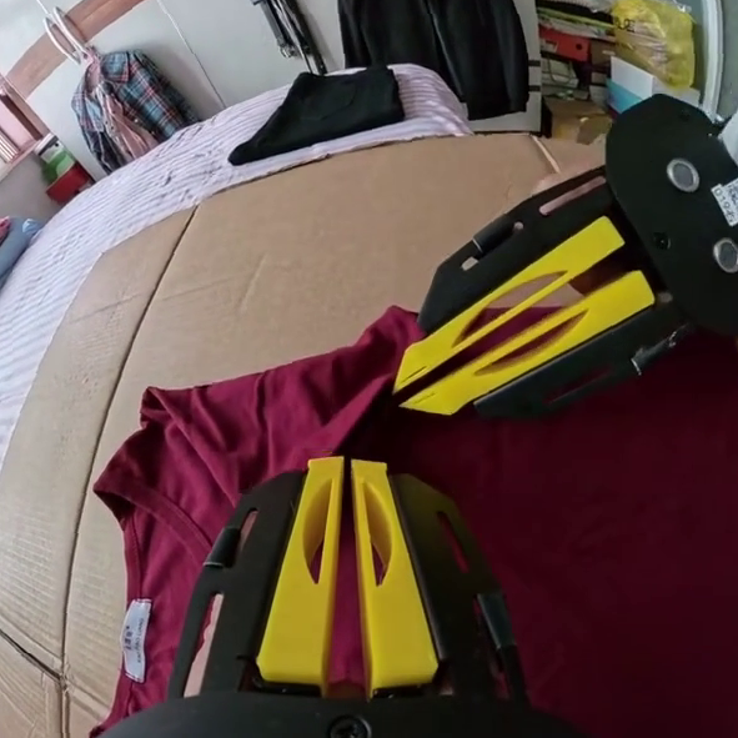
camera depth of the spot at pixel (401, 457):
324 mm
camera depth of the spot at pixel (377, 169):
657 mm
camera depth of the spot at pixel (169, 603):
287 mm
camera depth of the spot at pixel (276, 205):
671 mm
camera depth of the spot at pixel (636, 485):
266 mm
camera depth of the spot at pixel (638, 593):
212 mm
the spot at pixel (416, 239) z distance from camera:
509 mm
